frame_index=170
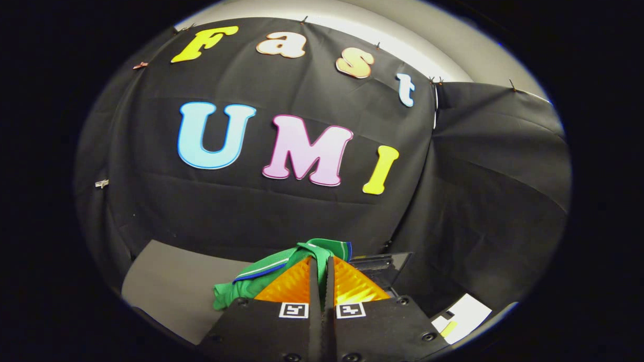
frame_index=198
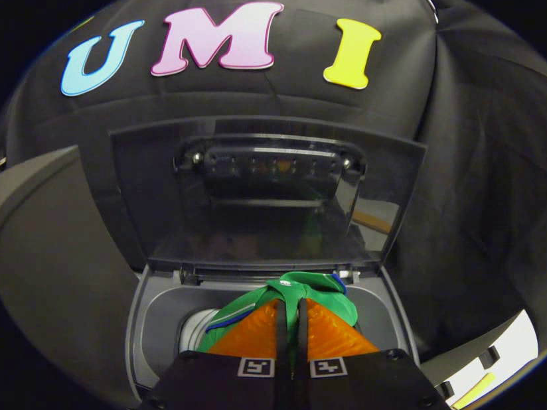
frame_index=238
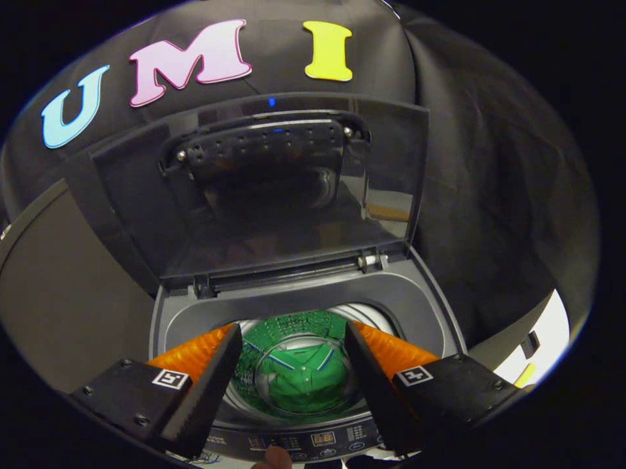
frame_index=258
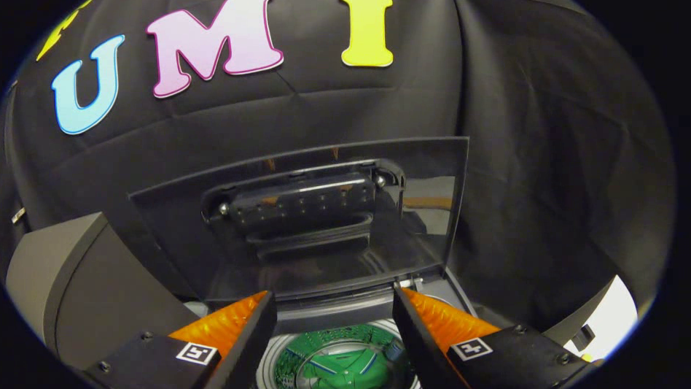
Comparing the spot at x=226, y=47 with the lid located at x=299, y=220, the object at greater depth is the spot at x=226, y=47.
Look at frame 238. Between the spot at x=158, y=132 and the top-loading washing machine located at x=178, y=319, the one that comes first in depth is the spot at x=158, y=132.
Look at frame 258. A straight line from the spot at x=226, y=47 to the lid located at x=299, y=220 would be 22.1 in long.
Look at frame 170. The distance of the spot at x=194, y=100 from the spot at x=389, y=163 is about 40.6 in.
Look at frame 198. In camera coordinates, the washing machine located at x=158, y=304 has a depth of 9.8 in.
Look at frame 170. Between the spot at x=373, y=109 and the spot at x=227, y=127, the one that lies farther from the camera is the spot at x=373, y=109.
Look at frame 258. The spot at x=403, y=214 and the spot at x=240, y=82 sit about 21.2 in from each other.
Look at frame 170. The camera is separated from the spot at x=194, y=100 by 18.7 in.
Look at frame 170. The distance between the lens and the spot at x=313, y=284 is 3.6 in.
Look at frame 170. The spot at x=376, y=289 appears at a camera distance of 3.2 in.
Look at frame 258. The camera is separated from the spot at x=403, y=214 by 10.3 in.
